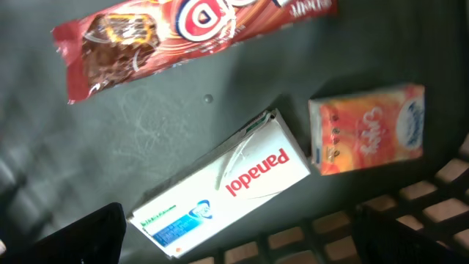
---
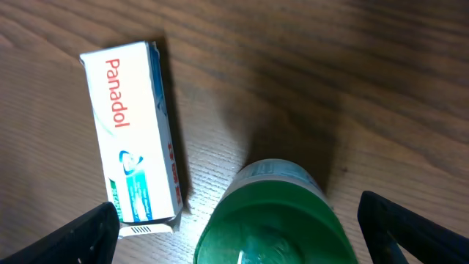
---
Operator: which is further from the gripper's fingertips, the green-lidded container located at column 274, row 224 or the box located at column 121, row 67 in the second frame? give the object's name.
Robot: the box
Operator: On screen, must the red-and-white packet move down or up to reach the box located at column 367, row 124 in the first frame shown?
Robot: down
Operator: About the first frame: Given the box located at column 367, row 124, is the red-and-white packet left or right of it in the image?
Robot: left
